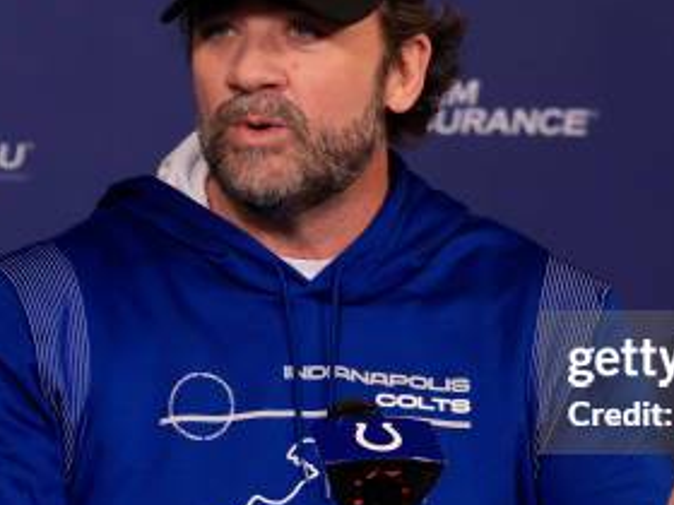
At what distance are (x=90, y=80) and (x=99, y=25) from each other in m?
0.09

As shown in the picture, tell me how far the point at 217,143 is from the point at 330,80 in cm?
18

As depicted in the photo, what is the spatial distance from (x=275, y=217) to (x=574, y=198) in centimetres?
245

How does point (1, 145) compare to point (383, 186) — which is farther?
point (1, 145)

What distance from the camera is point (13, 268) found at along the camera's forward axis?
19.4 ft

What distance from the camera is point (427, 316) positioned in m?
6.05

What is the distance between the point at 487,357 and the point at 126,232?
456mm

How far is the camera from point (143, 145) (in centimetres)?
844

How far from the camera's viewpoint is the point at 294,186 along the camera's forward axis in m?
5.93

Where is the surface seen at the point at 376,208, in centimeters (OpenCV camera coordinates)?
(5, -5, 626)

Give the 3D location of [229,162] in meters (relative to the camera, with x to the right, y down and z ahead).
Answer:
(-0.12, -0.10, 5.90)

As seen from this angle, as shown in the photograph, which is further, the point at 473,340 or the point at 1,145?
the point at 1,145

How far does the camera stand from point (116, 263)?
600 centimetres

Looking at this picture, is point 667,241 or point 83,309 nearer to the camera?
point 83,309

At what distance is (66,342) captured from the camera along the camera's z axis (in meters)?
5.84

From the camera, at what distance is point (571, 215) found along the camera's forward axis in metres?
8.49

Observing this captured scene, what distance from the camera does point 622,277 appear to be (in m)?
8.50

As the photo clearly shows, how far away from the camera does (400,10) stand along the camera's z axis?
6.22 m

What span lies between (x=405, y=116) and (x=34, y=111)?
6.01ft

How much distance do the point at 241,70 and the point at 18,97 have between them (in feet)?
8.57

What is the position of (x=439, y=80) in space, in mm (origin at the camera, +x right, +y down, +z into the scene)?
(132, -223, 6755)
